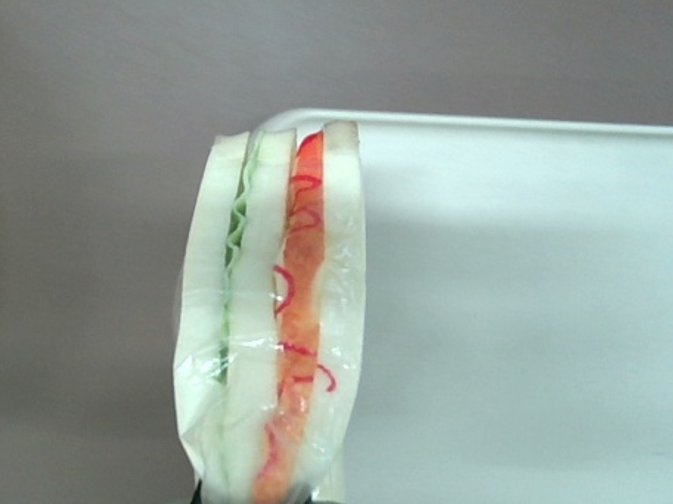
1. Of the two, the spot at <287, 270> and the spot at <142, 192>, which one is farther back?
spot at <142, 192>
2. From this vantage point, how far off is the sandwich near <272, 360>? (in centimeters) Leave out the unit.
12.5
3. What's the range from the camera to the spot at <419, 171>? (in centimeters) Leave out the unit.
28.3
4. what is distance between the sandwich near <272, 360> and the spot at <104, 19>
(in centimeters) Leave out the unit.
21.6
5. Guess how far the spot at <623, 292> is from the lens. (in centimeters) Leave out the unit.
29.8
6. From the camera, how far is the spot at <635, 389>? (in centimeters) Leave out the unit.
30.9
